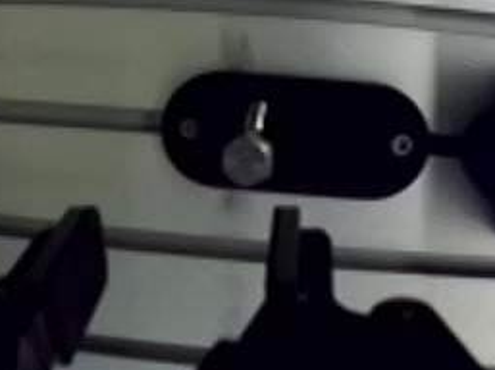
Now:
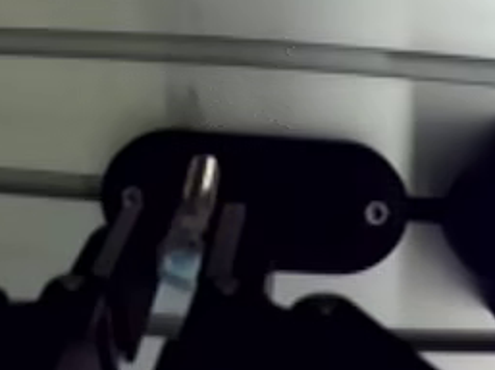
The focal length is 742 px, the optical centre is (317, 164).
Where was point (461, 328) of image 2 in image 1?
[479, 255]
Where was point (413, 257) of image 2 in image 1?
[434, 187]
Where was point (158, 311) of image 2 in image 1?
[208, 233]
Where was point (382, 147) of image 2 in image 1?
[408, 89]
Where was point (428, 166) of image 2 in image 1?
[449, 107]
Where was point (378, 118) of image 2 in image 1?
[405, 64]
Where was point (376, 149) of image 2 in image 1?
[403, 91]
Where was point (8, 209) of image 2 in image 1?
[77, 142]
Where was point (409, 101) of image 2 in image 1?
[432, 50]
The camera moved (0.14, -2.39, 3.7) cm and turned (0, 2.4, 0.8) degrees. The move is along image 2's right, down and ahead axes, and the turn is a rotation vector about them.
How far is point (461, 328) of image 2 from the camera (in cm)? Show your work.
In image 1: (479, 255)
Lens distortion: too large to triangulate
Depth by eye ~ 26.8 cm
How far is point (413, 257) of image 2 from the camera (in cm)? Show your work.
In image 1: (434, 187)
Lens distortion: small
With the camera's turn undone = (434, 187) rotated by (0, -2.4, -0.8) degrees = (403, 185)
Disparity in y = 185 - 257 = -72 px
Pixels from centre = 185 - 164 = 21 px
Depth = (focal length * move down - pixels from centre * move ahead) / disparity = (742 * (-2.39) - 21 * 3.7) / (-72) = (-1773.38 - 77.7) / (-72) = -1851.08 / (-72) = 25.7 cm
